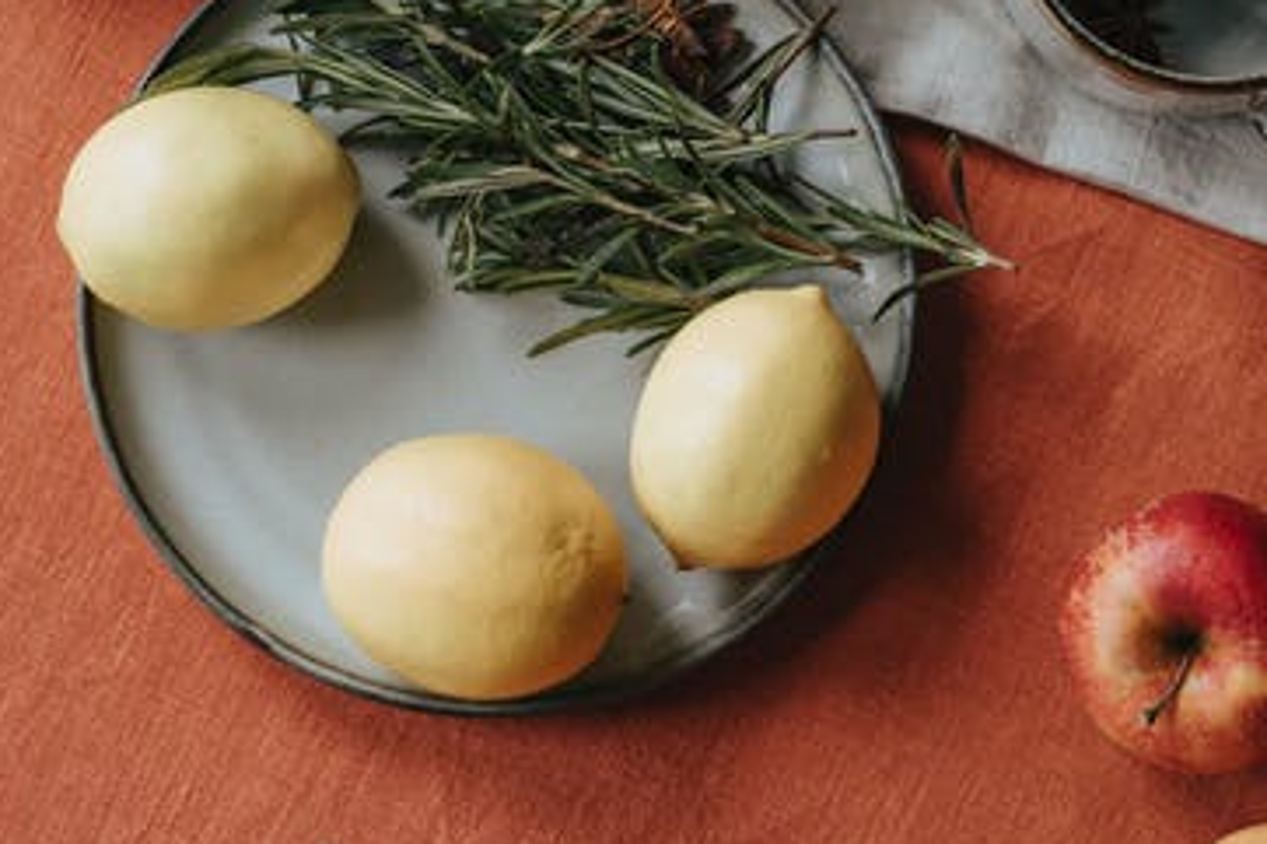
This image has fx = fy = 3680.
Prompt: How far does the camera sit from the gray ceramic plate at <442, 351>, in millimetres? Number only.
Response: 929

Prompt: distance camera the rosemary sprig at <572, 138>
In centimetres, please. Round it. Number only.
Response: 91

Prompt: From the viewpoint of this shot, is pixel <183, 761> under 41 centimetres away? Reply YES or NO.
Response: NO

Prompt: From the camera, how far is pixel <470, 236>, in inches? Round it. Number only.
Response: 36

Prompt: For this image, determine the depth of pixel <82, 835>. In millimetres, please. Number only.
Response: 932

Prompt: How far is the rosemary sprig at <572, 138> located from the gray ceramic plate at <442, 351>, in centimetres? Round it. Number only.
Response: 7

